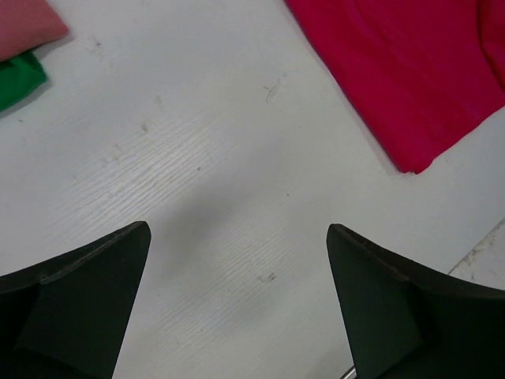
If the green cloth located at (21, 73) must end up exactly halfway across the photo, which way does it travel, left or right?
Right
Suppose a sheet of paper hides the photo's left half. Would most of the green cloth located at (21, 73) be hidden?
Yes
